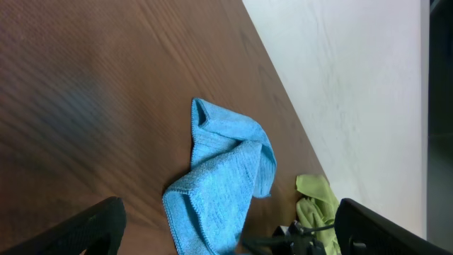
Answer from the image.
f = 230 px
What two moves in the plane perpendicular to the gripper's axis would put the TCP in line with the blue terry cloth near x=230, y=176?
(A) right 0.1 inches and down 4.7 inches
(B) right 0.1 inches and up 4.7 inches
(A)
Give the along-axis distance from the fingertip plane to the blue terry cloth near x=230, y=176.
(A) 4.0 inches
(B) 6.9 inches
(B)
